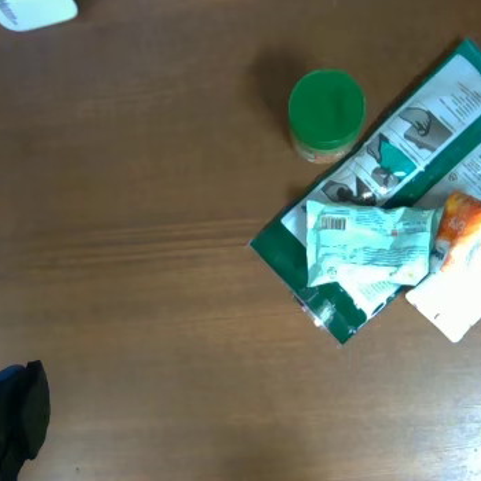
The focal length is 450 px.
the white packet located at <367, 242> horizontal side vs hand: right
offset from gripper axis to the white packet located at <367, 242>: right 10.2 centimetres / down 11.0 centimetres
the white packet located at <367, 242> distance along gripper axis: 30.3 centimetres
